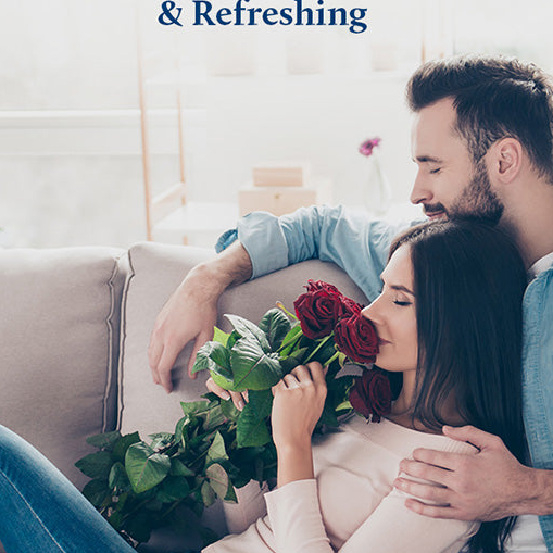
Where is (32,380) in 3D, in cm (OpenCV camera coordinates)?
(-40, 17, 158)

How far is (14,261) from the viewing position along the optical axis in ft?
5.51

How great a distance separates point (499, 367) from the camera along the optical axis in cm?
130

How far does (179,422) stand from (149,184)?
164cm

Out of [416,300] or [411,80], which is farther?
[411,80]

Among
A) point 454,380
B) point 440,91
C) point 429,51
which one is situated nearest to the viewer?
point 454,380

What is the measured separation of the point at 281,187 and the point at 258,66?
1.38 ft

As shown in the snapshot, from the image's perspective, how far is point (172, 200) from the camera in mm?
3131

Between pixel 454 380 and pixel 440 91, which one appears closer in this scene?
pixel 454 380

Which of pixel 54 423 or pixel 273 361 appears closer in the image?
pixel 273 361

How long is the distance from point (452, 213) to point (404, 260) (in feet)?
0.65

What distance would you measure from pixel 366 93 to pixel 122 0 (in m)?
0.92

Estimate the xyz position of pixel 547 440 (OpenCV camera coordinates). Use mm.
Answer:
(363, 220, 1320)

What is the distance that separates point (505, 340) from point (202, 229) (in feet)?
5.63

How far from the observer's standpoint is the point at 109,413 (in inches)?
64.6

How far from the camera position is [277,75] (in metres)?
2.98

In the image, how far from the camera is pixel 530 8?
3170mm

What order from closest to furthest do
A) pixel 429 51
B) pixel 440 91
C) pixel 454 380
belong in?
pixel 454 380 < pixel 440 91 < pixel 429 51

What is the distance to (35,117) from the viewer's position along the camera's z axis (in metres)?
3.36

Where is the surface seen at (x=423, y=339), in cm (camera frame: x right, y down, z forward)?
(19, 8, 128)

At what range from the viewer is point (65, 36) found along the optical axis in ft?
11.2

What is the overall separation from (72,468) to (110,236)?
2044 mm

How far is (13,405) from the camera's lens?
1.57m
